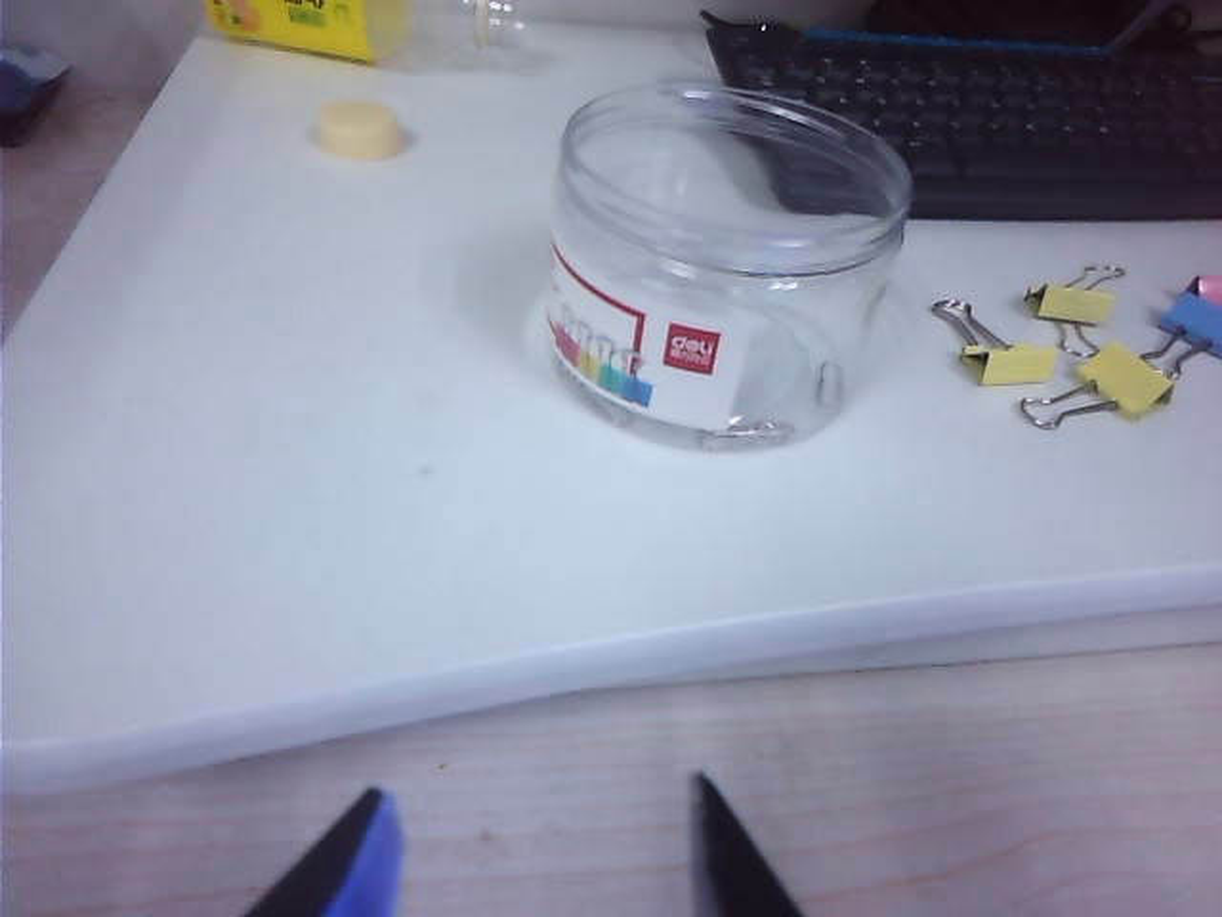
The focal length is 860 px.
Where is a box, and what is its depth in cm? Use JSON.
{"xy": [726, 266], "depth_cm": 21.2}
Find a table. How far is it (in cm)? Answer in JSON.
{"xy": [289, 478], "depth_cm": 22.1}
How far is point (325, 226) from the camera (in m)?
0.314
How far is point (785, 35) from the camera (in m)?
0.432
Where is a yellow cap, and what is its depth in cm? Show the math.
Location: (358, 128)
Endpoints: (317, 130), (400, 130)
Apparent size = 400 − 317 = 83 px
Real size ≈ 3.3 cm
Depth = focal length × real size ÷ apparent size = 860 × 3.3 ÷ 83 = 34.2 cm
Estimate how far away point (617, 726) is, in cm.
24.2
